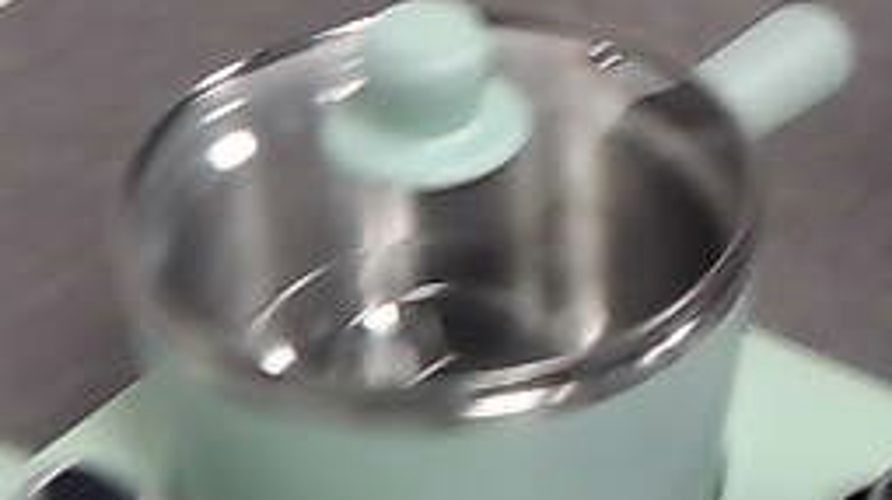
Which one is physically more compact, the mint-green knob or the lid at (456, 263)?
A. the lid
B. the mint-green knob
B
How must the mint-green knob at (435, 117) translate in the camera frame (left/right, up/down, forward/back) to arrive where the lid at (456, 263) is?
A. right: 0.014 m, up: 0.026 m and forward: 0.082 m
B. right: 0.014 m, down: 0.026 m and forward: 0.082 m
B
